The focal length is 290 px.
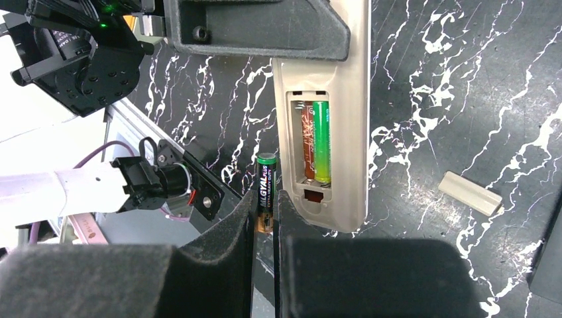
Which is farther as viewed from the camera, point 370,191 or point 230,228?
point 370,191

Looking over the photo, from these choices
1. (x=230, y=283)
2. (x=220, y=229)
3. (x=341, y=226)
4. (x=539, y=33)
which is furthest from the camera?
(x=539, y=33)

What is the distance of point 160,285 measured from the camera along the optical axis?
0.035 m

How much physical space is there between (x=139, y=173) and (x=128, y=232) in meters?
0.361

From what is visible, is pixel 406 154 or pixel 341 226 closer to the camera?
pixel 341 226

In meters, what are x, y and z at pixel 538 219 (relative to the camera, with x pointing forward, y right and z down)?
(0.276, 0.250, 0.056)

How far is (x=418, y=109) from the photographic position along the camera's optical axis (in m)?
0.323

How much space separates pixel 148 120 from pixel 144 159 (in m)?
0.169

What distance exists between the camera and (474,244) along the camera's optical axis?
309mm

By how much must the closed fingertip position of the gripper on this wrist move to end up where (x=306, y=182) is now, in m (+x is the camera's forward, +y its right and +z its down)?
(0.006, 0.021, -0.007)

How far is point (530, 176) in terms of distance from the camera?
10.85 inches

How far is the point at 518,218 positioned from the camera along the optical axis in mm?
285

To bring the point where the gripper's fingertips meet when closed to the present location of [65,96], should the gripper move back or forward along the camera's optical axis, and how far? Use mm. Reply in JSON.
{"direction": "forward", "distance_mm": 68}

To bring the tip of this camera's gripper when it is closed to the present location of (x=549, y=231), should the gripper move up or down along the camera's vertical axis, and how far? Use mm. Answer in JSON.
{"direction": "down", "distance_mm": 49}

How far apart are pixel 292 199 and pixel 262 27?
0.291 feet

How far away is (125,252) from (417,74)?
349 mm

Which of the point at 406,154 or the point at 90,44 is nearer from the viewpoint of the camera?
the point at 90,44

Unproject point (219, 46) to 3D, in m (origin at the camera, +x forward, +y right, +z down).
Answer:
(0.132, -0.028, -0.053)

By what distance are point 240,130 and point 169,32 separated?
0.339 m

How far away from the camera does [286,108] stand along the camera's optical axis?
0.477ft

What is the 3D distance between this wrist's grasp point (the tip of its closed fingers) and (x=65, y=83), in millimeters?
180

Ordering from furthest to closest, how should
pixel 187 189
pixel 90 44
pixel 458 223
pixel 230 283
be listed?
pixel 187 189
pixel 458 223
pixel 90 44
pixel 230 283

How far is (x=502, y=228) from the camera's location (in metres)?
0.294

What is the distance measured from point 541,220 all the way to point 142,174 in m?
0.513

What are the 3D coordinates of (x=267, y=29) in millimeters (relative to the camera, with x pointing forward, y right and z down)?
(127, -6, -59)

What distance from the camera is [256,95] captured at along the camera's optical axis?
44.7cm

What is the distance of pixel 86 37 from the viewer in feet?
0.650
